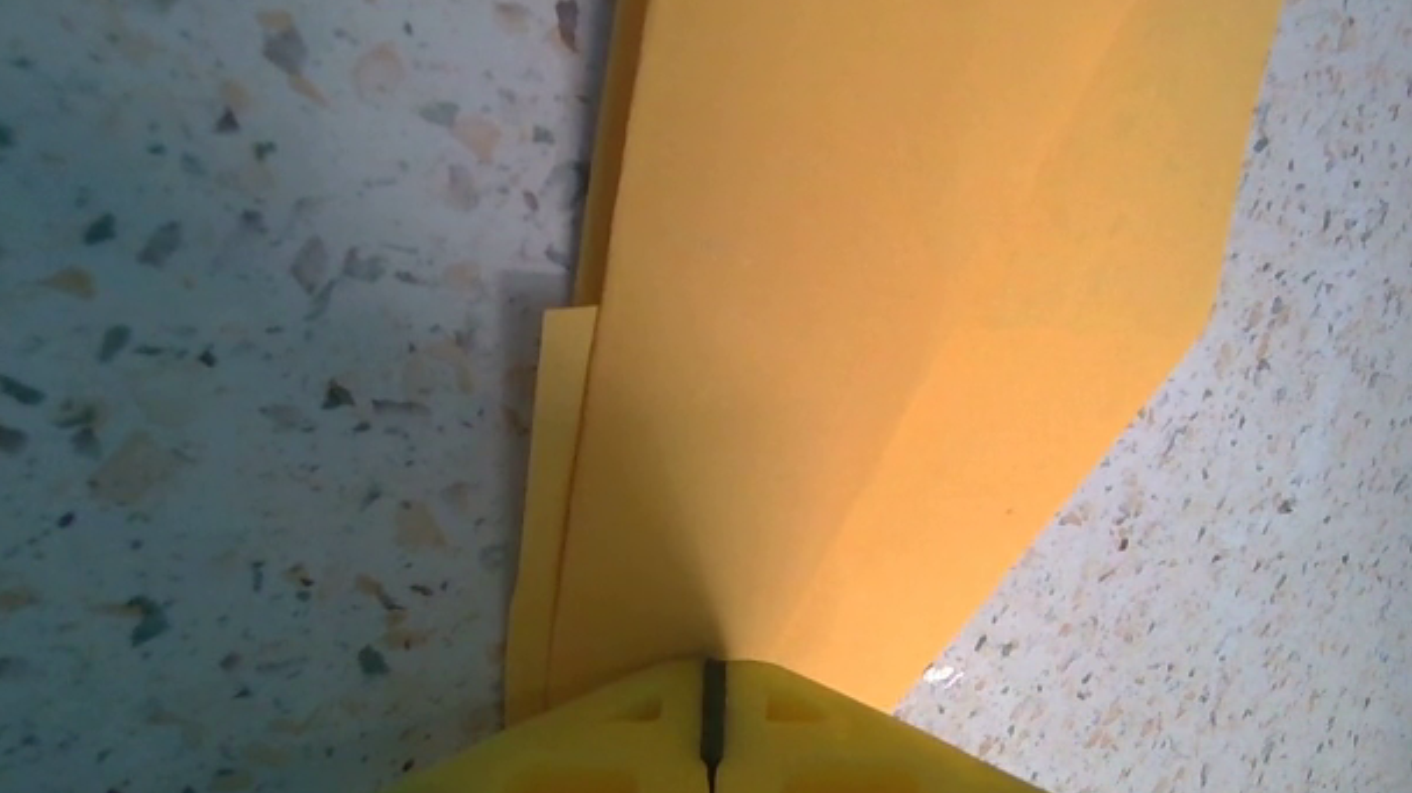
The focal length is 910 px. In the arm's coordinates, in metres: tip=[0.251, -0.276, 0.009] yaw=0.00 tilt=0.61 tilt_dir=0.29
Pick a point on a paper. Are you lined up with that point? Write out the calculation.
Paper: at (910, 219)
Where the gripper would land, going straight down: (700, 701)
Error right in the image ≈ 0.024 m
Error up in the image ≈ 0.048 m
Image right, in the arm's axes = (cos(yaw), sin(yaw)) = (cos(0.00), sin(0.00)) = (1.000, 0.000)
Image up, in the arm's axes = (-sin(yaw), cos(yaw)) = (0.000, 1.000)
Move = error right · image right + error up · image up = 0.024 · (1.000, 0.000) + 0.048 · (0.000, 1.000) = (0.024, 0.048) m
Goal = tip + move = (0.251, -0.276) + (0.024, 0.048) = (0.275, -0.228) m
Length of the move = √(0.024² + 0.048²) = 0.054 m
Lined up (within 0.02 m)? 0.054 ≥ 0.02, so no
